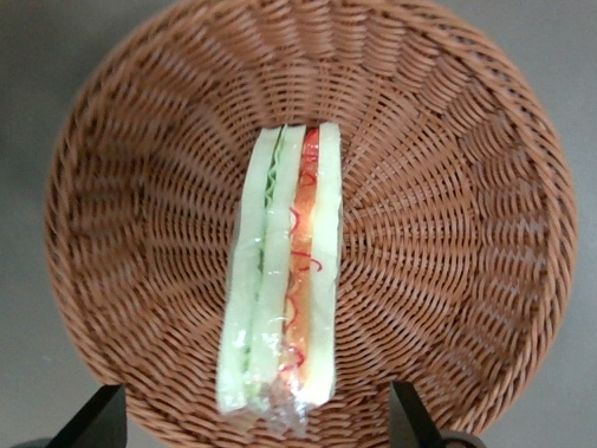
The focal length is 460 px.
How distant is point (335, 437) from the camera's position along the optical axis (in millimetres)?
294

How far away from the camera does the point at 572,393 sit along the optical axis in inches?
12.12

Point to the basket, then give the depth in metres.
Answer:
(461, 216), 0.278 metres

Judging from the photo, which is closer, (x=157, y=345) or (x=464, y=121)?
(x=464, y=121)

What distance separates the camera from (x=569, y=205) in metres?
0.228

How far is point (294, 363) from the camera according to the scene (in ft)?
0.673

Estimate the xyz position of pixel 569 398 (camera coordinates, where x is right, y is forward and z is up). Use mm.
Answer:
(187, 309, -121)

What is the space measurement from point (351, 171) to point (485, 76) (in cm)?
9.4

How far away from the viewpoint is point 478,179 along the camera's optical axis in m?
0.272

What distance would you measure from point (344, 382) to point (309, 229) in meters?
0.142

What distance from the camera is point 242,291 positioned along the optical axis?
0.713 feet

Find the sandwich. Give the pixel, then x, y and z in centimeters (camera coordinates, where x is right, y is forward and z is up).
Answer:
(281, 280), at (-0.7, 21.4, -2.6)

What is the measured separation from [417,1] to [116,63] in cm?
15.6

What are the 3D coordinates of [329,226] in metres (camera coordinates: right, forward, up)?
(0.015, 0.226, -0.001)

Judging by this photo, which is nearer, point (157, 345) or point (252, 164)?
point (252, 164)

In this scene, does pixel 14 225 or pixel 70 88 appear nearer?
pixel 70 88

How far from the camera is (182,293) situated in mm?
310

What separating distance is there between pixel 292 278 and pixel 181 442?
0.148 meters

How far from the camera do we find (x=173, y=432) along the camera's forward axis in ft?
0.940
